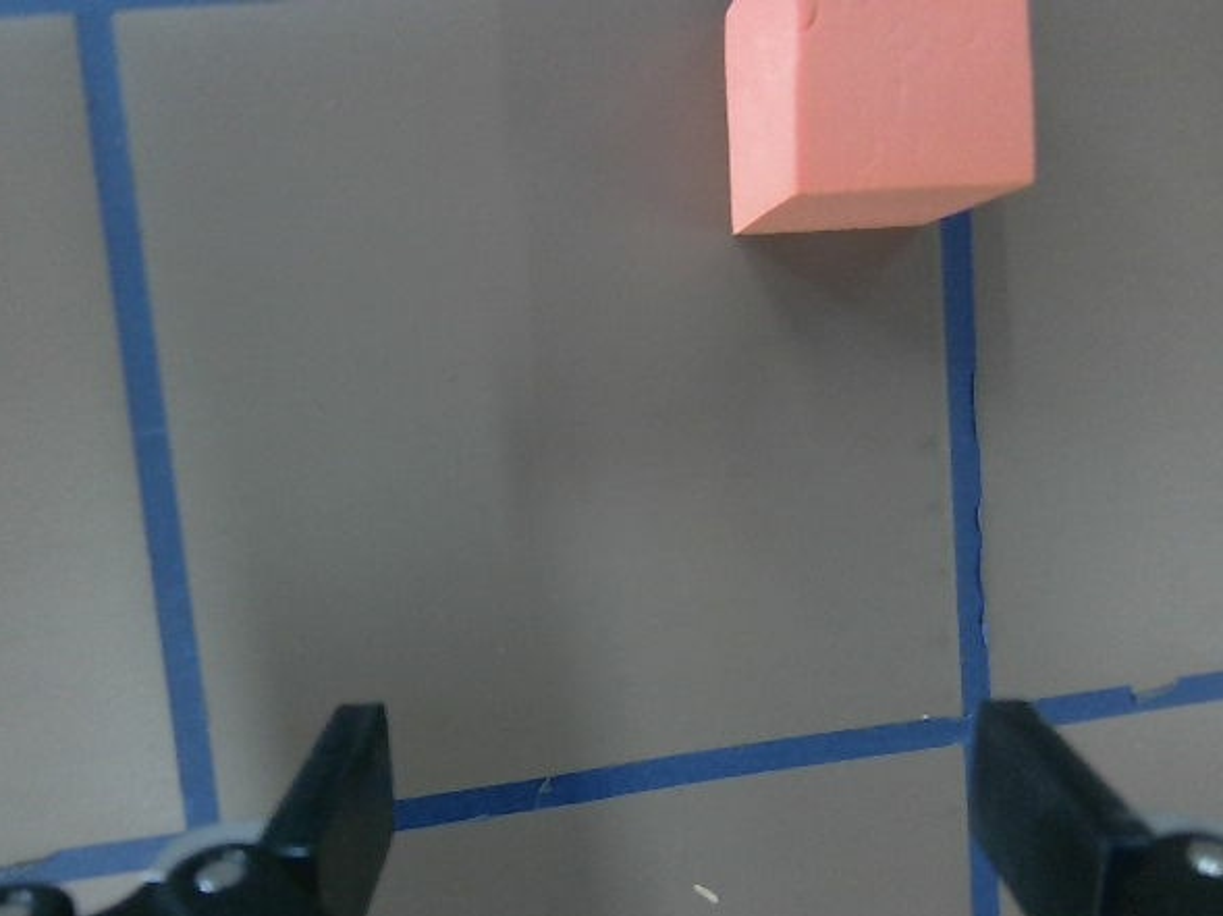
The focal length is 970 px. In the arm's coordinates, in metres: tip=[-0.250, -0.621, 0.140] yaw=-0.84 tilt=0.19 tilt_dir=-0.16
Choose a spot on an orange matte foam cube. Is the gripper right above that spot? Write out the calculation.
Orange matte foam cube: pixel (879, 115)
Going straight down, the gripper lands at: (590, 585)
Offset right in the picture ≈ 0.066 m
Offset up in the picture ≈ 0.123 m
Picture right, in the arm's axes = (cos(yaw), sin(yaw)) = (cos(-0.84), sin(-0.84)) = (0.667, -0.745)
Picture up, in the arm's axes = (-sin(yaw), cos(yaw)) = (0.745, 0.667)
Move = offset right · picture right + offset up · picture up = 0.066 · (0.667, -0.745) + 0.123 · (0.745, 0.667) = (0.136, 0.033) m
Target = tip + move = (-0.250, -0.621) + (0.136, 0.033) = (-0.114, -0.588) m
Length of the move = √(0.136² + 0.033²) = 0.140 m
Lined up (within 0.02 m)? 0.140 ≥ 0.02, so no
